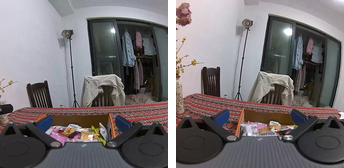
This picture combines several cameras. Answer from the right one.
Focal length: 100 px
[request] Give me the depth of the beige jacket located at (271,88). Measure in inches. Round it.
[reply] Roughly 50 in.
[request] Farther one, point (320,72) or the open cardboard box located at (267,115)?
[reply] Point (320,72) is farther.
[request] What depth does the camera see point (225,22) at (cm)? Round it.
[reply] Roughly 106 cm.
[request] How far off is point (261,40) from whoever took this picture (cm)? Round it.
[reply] Roughly 187 cm.
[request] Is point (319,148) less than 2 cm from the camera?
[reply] no
